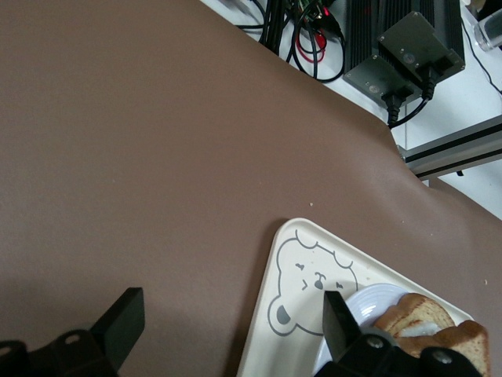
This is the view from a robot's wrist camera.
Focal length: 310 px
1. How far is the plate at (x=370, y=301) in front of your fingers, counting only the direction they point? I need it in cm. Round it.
The plate at (x=370, y=301): 14 centimeters.
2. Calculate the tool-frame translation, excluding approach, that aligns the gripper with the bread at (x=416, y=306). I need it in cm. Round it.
Shift 18 centimeters to the right and 7 centimeters down.
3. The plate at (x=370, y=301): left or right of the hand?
That's right.
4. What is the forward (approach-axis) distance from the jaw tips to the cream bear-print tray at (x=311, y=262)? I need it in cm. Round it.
15 centimeters more.
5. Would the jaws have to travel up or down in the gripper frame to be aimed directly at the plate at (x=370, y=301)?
Shift down.
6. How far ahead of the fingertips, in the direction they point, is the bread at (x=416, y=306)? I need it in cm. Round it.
The bread at (x=416, y=306): 14 centimeters.
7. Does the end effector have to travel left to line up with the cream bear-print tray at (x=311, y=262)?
No.
